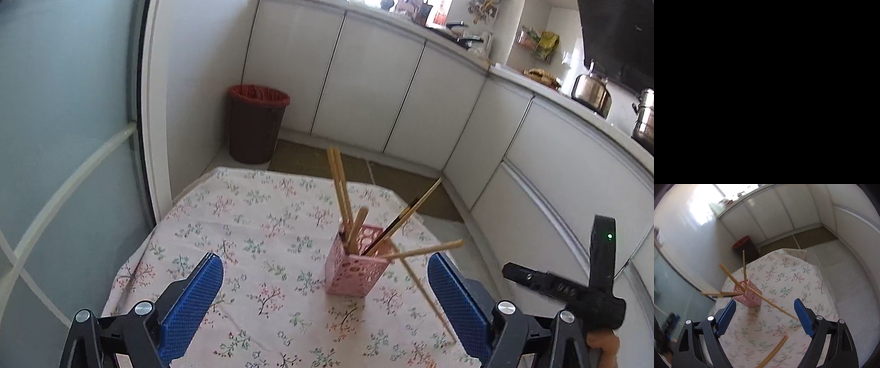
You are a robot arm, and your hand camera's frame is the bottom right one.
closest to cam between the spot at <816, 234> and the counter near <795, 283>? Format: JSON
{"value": "counter near <795, 283>"}
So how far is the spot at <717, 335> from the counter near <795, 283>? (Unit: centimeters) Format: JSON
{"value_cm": 31.3}
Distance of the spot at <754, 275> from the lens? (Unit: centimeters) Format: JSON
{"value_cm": 47.0}
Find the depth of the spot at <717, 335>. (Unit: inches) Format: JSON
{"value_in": 2.1}
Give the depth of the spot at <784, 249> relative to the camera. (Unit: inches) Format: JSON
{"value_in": 19.4}
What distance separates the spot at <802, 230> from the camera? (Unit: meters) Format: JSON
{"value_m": 0.978}
